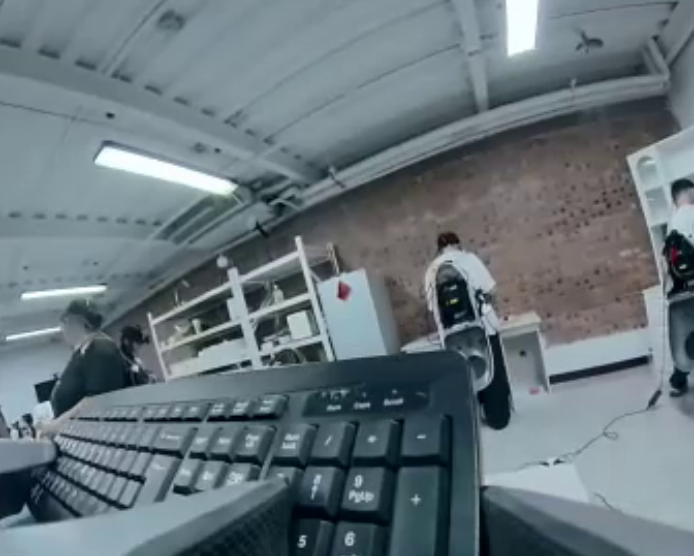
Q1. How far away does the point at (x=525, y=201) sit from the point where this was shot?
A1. 2.725 m.

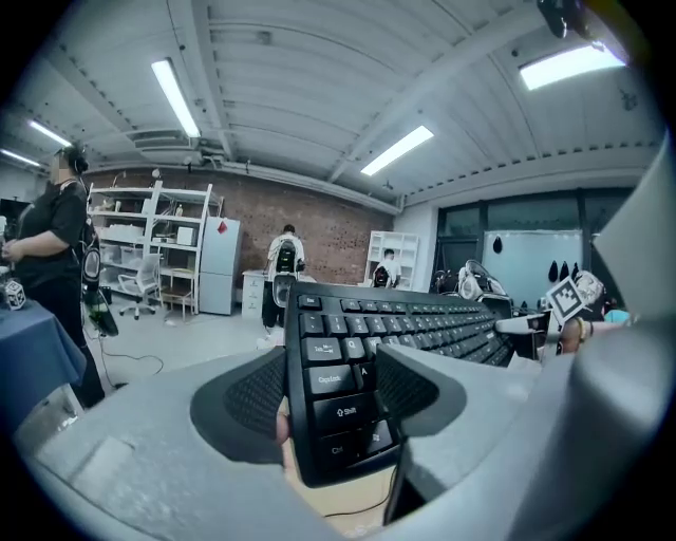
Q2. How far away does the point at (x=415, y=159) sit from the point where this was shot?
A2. 2.063 m.

